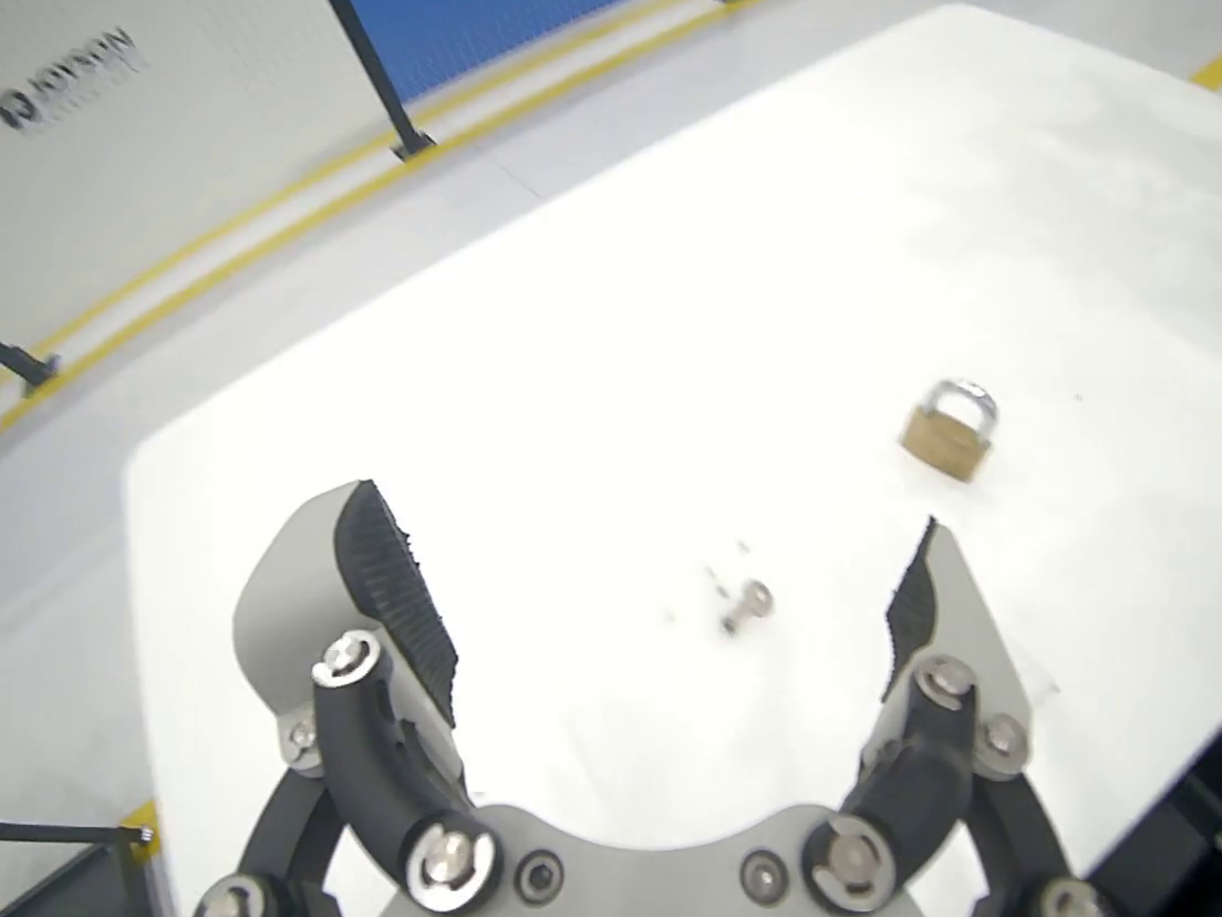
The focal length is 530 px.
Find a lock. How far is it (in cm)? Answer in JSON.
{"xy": [951, 433], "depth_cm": 28.4}
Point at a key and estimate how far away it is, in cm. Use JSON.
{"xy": [748, 605], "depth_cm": 27.9}
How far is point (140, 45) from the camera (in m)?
1.196
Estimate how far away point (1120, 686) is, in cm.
23.9
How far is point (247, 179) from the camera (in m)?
1.568
